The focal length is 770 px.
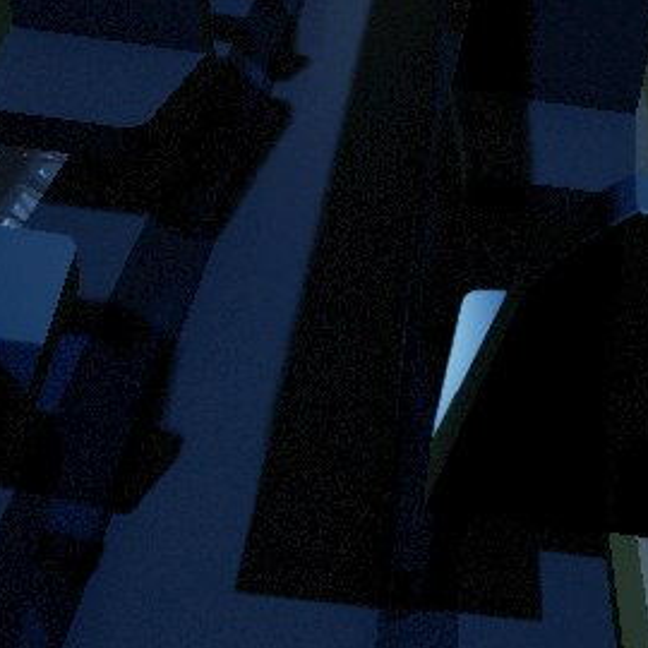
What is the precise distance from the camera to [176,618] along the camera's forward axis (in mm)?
1559

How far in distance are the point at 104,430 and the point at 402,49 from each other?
226cm

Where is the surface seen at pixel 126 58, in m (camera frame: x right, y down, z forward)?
(-0.51, -0.70, 2.15)

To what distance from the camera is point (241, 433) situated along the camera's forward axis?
1887 mm

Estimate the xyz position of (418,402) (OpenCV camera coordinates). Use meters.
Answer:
(0.25, 0.20, 1.90)

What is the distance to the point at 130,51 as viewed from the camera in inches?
85.9

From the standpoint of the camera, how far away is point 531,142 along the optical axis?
197cm

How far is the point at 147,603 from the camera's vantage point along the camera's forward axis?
1.58 metres

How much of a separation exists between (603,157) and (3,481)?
1584mm

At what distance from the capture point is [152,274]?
2.12 metres

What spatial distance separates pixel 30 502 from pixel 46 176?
5.45m

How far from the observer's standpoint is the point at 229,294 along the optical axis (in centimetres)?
223

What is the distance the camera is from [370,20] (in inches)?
139

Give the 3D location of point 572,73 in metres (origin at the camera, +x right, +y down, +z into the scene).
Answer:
(0.69, -0.68, 2.07)

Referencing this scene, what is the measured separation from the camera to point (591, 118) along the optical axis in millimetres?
2072

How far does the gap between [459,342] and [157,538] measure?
0.78m

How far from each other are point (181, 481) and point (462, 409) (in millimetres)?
925
